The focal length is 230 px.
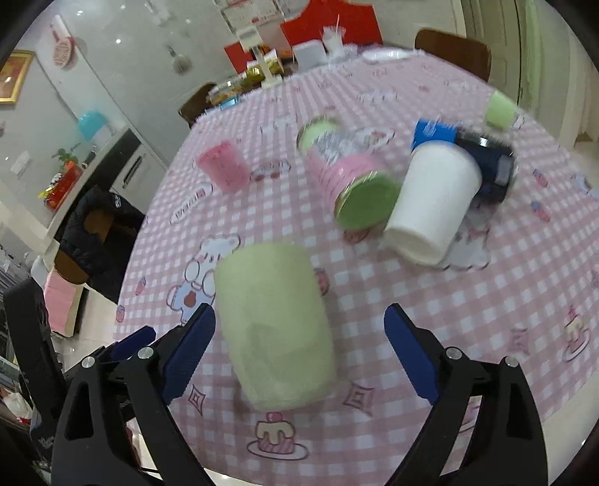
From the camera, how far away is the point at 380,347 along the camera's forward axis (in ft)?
0.526

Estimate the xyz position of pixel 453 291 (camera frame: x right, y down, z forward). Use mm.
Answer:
(130, 40, 160)

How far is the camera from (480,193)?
0.564ft

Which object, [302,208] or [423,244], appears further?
[302,208]

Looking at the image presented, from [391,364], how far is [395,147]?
0.263 m

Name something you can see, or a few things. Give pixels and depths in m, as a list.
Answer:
- green cup (275, 329): 0.128 m
- bench (468, 318): 0.143 m

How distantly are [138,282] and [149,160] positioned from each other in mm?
1285

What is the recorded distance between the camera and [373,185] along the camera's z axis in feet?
0.579

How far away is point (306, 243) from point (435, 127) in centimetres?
18.2

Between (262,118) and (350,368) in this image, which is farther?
(262,118)

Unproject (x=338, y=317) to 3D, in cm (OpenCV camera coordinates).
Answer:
(3.3, 6.3, 18.7)

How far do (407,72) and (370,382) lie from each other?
62.9 cm

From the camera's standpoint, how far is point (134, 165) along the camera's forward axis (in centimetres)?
107.5

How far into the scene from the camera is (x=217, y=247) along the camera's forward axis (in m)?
0.282

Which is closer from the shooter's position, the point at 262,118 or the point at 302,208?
the point at 302,208

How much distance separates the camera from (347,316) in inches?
7.25

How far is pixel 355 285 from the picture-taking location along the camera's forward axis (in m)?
0.197

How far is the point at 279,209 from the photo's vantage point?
279 mm
